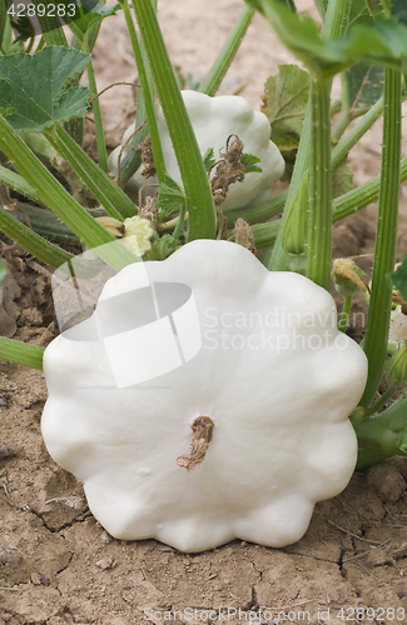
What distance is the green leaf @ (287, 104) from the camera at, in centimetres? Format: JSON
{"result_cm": 75.1}

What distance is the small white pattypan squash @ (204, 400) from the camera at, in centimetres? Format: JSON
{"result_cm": 51.1}

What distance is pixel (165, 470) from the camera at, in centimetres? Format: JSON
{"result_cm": 51.7}

